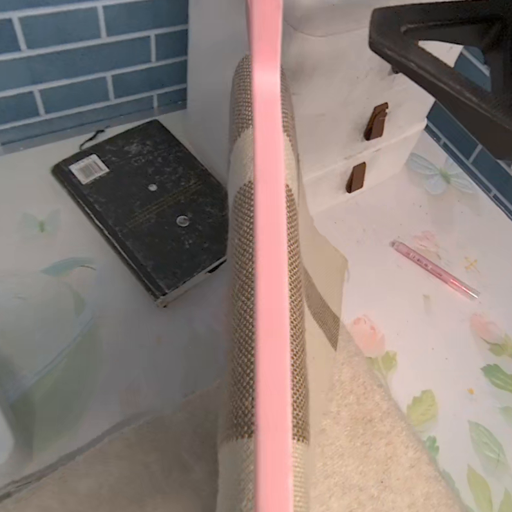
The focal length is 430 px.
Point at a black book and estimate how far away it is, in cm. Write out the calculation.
Location: (147, 210)
Opposite edges: (106, 241), (202, 164)
Apparent span = √((202 - 106)² + (241 - 164)²) = 123 px
Actual span ≈ 14.9 cm
Depth = focal length × actual span / apparent span = 430 × 14.9 / 123 = 52.1 cm
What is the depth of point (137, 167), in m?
0.523
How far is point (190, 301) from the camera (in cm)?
47.1
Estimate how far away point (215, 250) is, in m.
0.486
